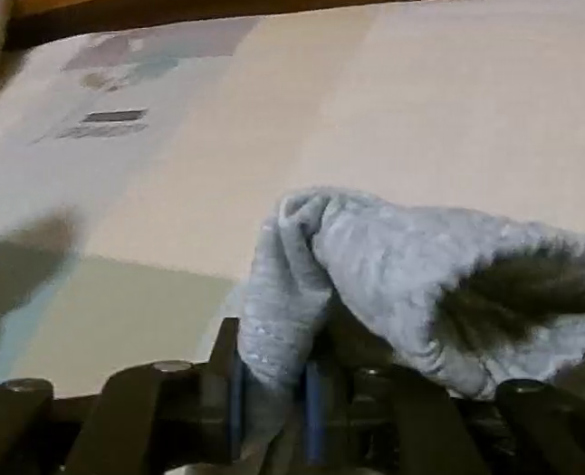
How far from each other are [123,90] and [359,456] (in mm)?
558

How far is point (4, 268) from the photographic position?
464 millimetres

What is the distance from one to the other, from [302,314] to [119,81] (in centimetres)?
54.7

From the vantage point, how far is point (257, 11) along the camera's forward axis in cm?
62.0

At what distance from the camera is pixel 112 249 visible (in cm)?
44.1

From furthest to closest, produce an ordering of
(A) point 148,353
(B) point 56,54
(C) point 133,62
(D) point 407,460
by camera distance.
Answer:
(B) point 56,54
(C) point 133,62
(A) point 148,353
(D) point 407,460

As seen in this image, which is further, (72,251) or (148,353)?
(72,251)

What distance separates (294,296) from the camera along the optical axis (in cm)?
12.0

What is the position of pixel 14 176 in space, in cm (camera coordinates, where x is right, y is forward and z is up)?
(-24.3, 55.6, 5.0)

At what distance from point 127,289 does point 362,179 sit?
15.8 cm

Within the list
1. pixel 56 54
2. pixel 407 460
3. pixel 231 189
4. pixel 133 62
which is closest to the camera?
pixel 407 460

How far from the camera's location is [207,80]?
558 millimetres

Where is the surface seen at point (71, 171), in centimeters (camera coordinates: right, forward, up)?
(-17.9, 52.9, 5.2)

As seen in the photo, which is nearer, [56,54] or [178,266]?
[178,266]

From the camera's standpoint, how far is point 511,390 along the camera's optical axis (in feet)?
0.298

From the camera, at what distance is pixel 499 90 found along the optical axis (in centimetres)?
41.8

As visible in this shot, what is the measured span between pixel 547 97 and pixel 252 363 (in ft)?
1.135

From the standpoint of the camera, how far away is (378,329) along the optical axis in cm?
10.7

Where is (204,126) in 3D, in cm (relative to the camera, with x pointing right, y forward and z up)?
(-6.7, 50.9, 8.4)

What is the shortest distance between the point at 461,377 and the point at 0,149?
23.65 inches

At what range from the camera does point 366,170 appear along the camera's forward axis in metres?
0.408

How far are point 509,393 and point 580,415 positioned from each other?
0.011 meters

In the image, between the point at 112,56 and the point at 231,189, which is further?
the point at 112,56
